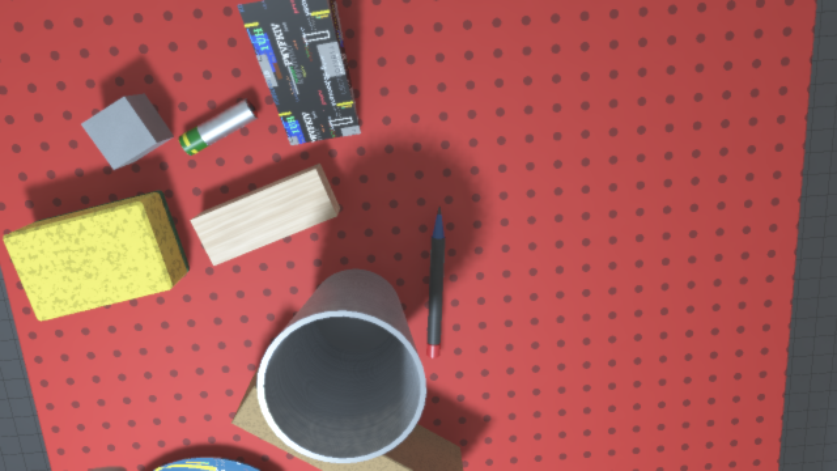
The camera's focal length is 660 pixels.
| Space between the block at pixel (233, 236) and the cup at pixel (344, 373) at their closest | 38 mm |
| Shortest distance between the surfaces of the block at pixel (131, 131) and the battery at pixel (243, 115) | 6 mm |
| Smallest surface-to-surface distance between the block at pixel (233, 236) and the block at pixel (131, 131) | 50 mm |
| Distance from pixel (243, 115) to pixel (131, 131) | 66 mm |
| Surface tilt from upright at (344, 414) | 7 degrees |
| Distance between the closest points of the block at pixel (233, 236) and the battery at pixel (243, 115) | 36 mm |
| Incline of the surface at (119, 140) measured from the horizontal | 0 degrees |
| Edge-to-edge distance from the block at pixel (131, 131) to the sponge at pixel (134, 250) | 21 mm |
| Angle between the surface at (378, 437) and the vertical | 7 degrees |
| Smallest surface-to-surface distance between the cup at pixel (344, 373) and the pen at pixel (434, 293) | 18 mm |
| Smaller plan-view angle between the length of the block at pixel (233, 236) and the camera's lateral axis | 22 degrees |
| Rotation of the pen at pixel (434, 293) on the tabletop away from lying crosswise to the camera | 88 degrees |
